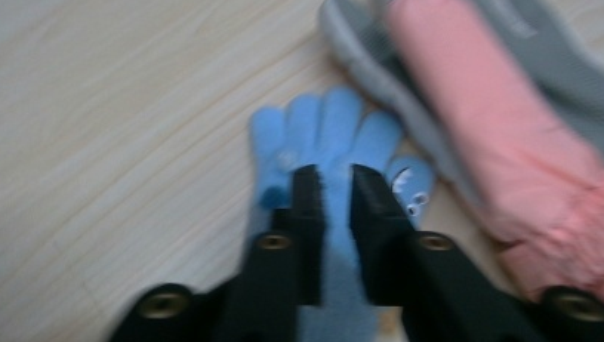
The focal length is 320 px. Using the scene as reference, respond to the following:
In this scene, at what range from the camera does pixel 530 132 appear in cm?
11.0

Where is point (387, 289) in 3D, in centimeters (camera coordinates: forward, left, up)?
(7.8, -2.1, -2.9)

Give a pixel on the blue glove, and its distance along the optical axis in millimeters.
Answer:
(326, 131), 157 millimeters

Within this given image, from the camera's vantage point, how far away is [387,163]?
0.151m

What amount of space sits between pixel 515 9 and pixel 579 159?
96 millimetres

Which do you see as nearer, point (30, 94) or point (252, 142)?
point (252, 142)

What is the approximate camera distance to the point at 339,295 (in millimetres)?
110

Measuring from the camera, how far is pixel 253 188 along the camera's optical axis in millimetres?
155

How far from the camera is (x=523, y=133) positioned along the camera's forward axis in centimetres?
10.9

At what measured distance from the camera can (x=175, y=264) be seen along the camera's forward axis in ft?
0.470

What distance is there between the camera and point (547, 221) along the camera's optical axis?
4.05 inches

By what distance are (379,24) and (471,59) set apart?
0.050 meters

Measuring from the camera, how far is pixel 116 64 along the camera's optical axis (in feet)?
0.626

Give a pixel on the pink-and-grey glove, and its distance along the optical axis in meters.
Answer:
[504, 120], 0.110 meters

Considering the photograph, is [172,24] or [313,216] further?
[172,24]

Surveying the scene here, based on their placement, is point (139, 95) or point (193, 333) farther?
point (139, 95)

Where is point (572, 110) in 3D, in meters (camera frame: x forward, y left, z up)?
(0.122, -0.105, 0.024)

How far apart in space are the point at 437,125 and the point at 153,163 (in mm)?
135

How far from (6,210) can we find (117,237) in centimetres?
6.1
